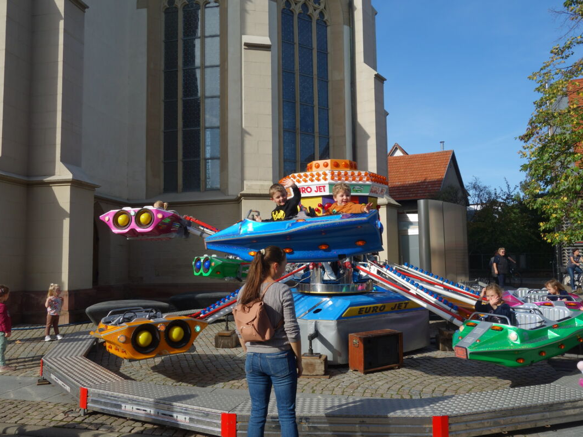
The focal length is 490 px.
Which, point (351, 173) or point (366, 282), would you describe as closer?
point (366, 282)

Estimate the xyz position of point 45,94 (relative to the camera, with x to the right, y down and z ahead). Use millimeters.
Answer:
(-6320, -3190, 12692)

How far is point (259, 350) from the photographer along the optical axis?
141 inches

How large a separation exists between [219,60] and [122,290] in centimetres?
838

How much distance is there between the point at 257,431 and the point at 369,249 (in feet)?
11.6

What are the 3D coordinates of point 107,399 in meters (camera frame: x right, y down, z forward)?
(-1.88, 1.85, 5.07)

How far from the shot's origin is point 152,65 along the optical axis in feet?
56.5

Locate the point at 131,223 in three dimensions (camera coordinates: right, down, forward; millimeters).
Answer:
(-2744, 80, 8493)

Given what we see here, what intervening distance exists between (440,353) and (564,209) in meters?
4.59

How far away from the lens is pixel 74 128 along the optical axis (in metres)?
13.0

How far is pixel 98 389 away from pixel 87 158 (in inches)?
430

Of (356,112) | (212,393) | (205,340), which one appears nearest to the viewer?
(212,393)

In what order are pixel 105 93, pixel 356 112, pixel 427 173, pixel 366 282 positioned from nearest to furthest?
pixel 366 282 → pixel 105 93 → pixel 356 112 → pixel 427 173

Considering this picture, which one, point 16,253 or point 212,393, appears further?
point 16,253

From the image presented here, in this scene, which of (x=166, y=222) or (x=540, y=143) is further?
(x=540, y=143)

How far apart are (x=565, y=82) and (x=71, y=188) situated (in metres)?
11.8

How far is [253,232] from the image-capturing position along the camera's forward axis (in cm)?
678

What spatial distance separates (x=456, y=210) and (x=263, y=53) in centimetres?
912

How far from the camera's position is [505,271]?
16.3 m

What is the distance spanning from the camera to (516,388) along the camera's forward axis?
5.06 m

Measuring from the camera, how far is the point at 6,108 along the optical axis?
39.5ft

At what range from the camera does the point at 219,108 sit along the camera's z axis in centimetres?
1691

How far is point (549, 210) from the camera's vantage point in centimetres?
1042
